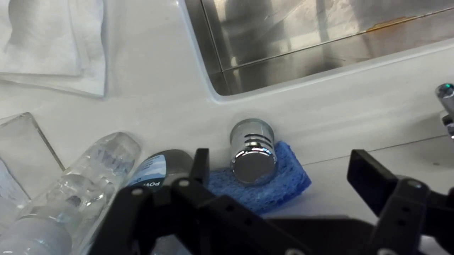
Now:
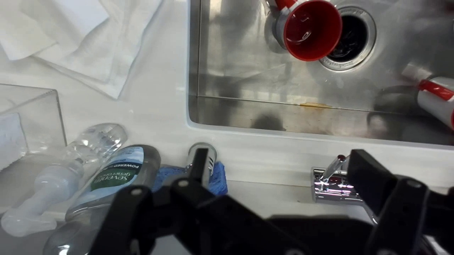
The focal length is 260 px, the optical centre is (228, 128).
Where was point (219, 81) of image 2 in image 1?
[243, 41]
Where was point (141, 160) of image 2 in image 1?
[163, 173]
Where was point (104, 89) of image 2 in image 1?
[81, 87]
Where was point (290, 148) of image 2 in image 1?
[389, 82]
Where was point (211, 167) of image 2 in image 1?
[271, 150]
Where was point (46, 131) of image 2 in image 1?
[42, 171]
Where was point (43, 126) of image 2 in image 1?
[36, 166]
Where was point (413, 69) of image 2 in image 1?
out of view
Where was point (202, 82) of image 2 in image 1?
[222, 50]
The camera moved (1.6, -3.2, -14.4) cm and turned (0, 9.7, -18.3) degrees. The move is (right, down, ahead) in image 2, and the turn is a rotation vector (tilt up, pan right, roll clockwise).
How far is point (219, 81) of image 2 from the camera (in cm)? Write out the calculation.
Same point in image 1: (243, 41)
Lens distortion: small
Without the rotation = (243, 41) rotated by (0, -9.7, 18.3) degrees = (226, 43)
Disparity in y = 43 - 81 = -38 px
Pixels from centre = 43 - 128 = -85 px
Depth = (focal length * move down - pixels from centre * move ahead) / disparity = (260 * (-3.2) - (-85) * (-14.4)) / (-38) = (-832 - 1224) / (-38) = -2056 / (-38) = 54.1 cm
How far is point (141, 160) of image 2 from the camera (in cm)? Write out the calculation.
Same point in image 1: (163, 173)
Lens distortion: small
Without the rotation = (163, 173) rotated by (0, -9.7, 18.3) degrees = (103, 144)
Disparity in x = 103 - 141 = -38 px
Pixels from centre = 103 - 228 = -125 px
Depth = (focal length * move right - pixels from centre * move ahead) / disparity = (260 * 1.6 - (-125) * (-14.4)) / (-38) = (416 - 1800) / (-38) = -1384 / (-38) = 36.4 cm
